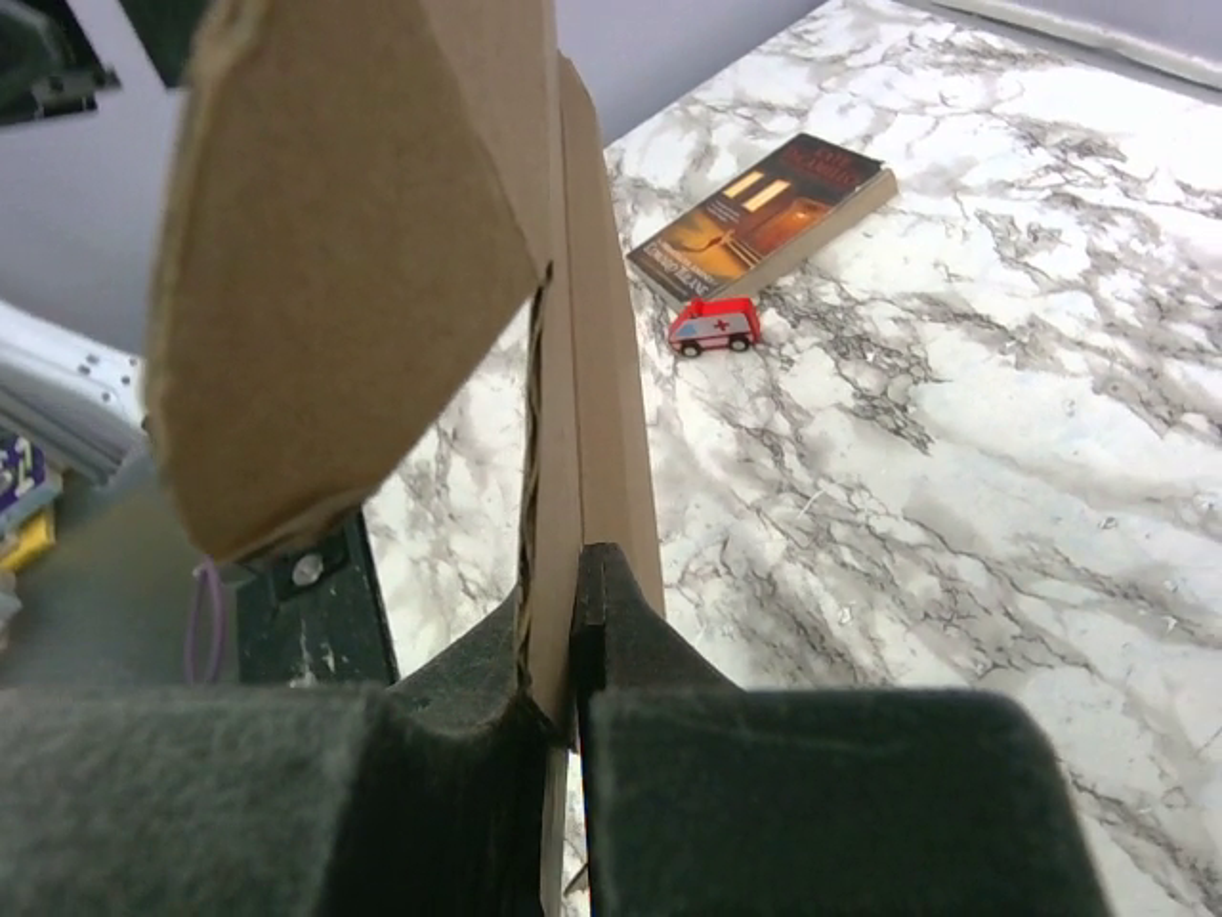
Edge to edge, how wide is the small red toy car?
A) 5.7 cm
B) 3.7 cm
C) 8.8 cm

B) 3.7 cm

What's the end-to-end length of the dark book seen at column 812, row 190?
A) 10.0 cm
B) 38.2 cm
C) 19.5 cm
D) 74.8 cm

C) 19.5 cm

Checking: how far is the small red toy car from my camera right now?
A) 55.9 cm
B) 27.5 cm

A) 55.9 cm

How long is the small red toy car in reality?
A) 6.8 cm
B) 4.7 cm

A) 6.8 cm

